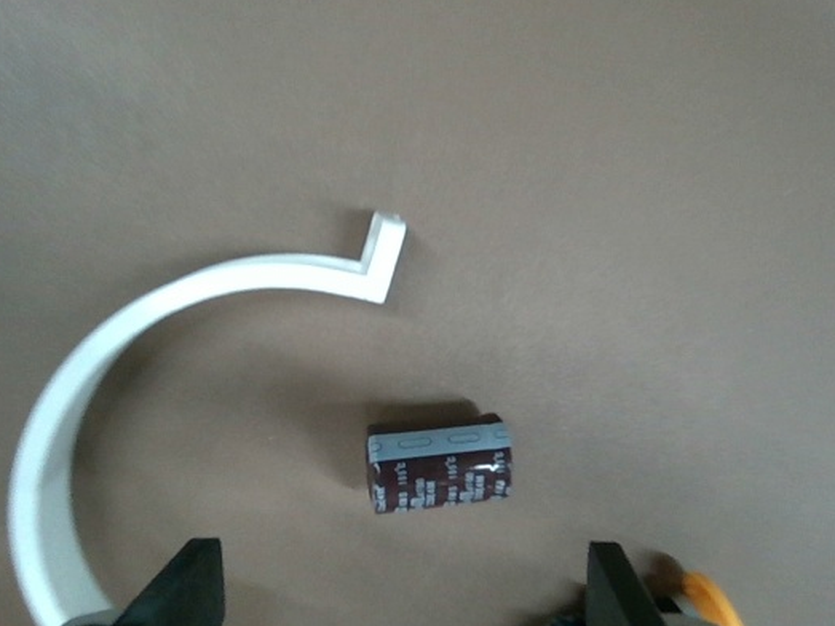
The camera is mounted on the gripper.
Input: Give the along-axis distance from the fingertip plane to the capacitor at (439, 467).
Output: 3.7 centimeters
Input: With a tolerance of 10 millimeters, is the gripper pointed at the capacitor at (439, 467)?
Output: nope
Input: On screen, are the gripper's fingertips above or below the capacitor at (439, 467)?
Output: below
